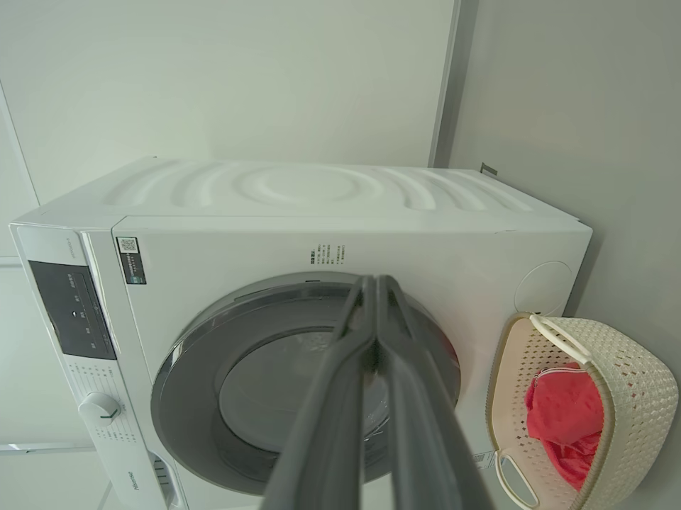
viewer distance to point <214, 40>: 757 mm
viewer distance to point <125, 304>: 388 mm
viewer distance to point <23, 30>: 723 mm
